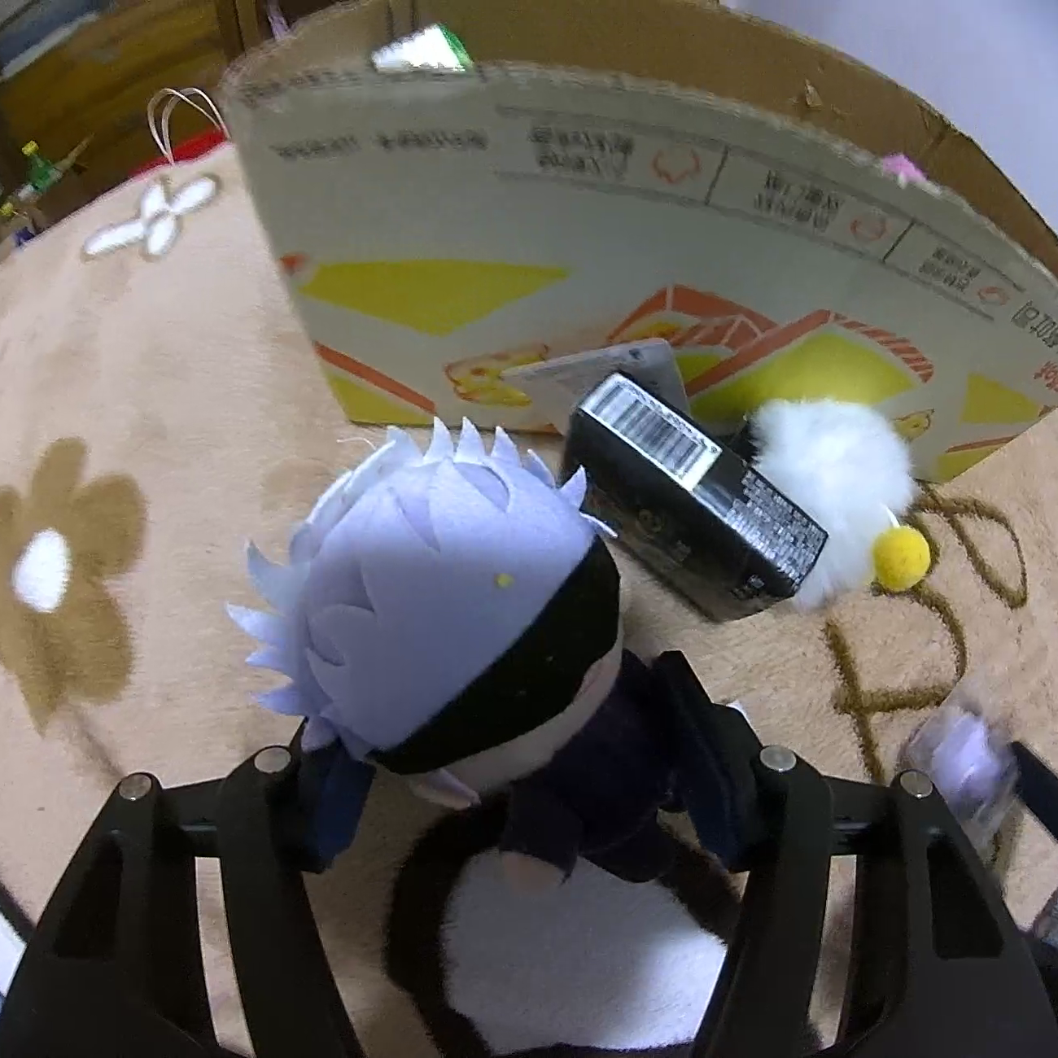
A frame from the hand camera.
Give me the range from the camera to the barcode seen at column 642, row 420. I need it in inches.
4.0in

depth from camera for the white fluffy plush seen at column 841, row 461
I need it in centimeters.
9.8cm

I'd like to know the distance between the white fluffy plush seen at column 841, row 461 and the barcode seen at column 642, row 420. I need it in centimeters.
4.8cm

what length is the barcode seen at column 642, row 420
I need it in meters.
0.028m

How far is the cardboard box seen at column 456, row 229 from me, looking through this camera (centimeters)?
7.6cm

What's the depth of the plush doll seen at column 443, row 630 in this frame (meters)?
0.071m

